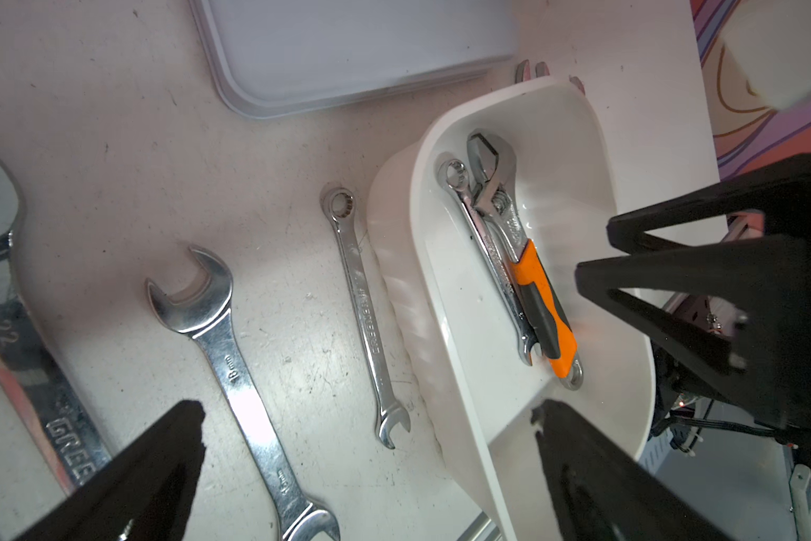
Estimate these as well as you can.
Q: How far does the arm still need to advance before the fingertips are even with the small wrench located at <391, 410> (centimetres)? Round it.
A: 8 centimetres
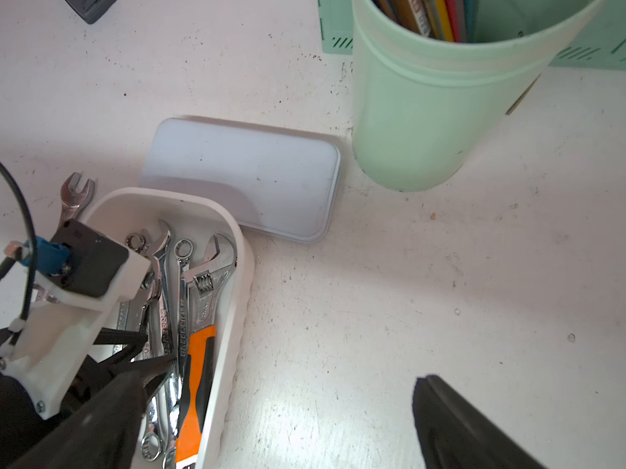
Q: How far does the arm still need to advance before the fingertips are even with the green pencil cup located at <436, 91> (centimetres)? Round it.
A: 9 centimetres
